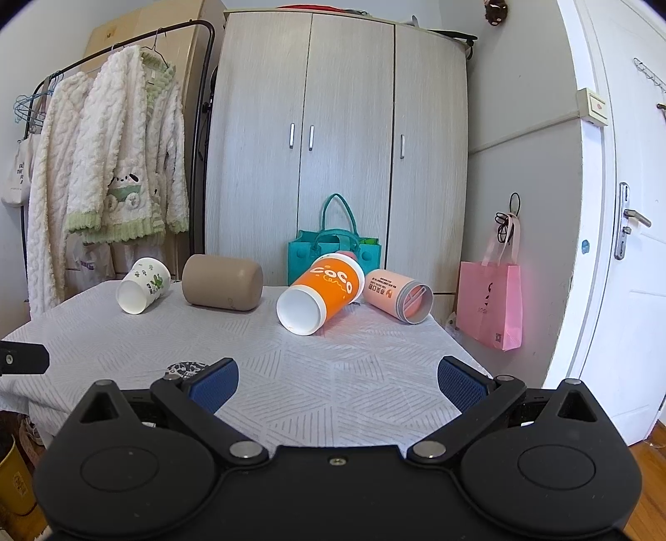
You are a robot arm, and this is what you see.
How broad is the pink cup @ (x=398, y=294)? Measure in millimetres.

around 59 millimetres

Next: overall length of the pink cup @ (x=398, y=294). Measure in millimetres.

around 107 millimetres

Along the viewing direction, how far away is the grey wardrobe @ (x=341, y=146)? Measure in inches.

around 41.7 inches

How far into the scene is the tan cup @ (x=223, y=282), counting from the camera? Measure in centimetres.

around 39.6 centimetres

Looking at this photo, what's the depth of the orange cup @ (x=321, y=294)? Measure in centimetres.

around 35.7 centimetres

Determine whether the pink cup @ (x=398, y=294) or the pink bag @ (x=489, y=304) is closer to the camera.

the pink cup

